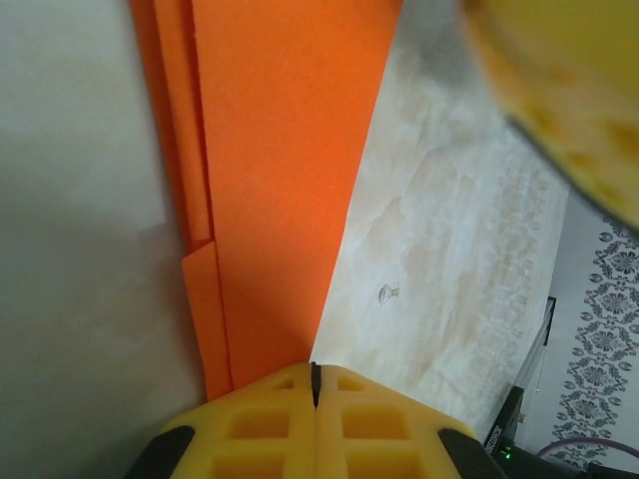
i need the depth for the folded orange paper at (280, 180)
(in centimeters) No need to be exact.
Depth: 7 centimeters.
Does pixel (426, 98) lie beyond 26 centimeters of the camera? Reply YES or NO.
NO.
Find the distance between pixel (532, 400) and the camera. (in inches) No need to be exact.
The camera is 23 inches from pixel (532, 400).
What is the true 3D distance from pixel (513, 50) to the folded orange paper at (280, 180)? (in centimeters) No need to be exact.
I'd say 4 centimeters.
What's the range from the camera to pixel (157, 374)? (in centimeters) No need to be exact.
I'd say 6 centimeters.
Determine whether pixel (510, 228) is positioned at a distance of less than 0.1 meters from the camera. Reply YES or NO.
NO.
